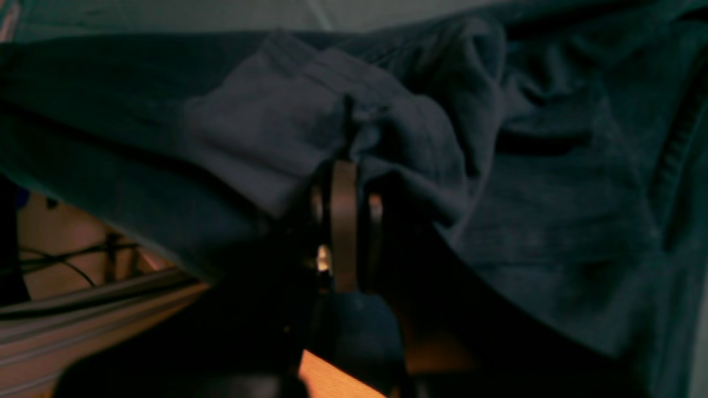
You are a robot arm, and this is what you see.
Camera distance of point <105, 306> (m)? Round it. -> About 0.29 m.
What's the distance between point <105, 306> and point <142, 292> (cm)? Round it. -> Roughly 3 cm in a straight line.
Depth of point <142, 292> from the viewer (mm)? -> Roughly 311 mm.
